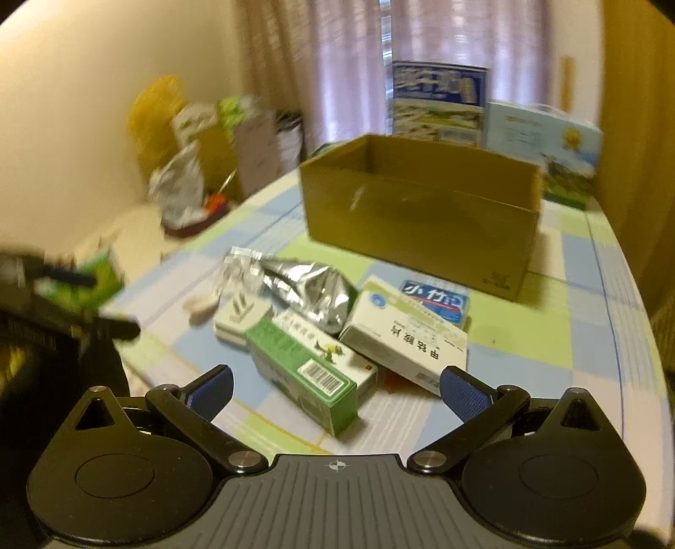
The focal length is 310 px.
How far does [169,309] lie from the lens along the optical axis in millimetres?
407

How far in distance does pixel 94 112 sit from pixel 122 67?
286 mm

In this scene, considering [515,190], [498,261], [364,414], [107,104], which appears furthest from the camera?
[107,104]

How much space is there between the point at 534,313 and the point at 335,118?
168.1cm

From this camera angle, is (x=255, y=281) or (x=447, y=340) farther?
(x=255, y=281)

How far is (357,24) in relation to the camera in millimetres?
1214

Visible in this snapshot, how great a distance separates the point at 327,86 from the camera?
1521 millimetres

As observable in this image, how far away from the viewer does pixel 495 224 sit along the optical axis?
328 mm

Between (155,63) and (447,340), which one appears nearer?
(447,340)

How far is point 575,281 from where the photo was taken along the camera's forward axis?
0.398 meters

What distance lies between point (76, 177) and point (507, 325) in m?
1.821

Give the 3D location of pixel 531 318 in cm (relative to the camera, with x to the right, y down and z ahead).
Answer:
(25.0, 3.2, 35.1)

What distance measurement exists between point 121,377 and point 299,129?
5.886 feet

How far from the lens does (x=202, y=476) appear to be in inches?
1.94

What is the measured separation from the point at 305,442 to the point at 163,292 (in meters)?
0.326

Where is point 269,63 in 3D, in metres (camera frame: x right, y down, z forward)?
(-0.421, -1.448, 1.574)

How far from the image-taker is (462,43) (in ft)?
3.603

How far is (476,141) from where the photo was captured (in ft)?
2.013

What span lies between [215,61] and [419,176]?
1.885 m

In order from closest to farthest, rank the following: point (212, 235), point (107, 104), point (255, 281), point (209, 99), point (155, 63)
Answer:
point (255, 281) → point (212, 235) → point (107, 104) → point (155, 63) → point (209, 99)

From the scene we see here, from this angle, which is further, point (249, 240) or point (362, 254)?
point (249, 240)

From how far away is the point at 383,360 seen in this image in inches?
10.71

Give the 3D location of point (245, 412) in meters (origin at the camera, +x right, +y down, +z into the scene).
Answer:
(-0.089, 0.116, 0.285)
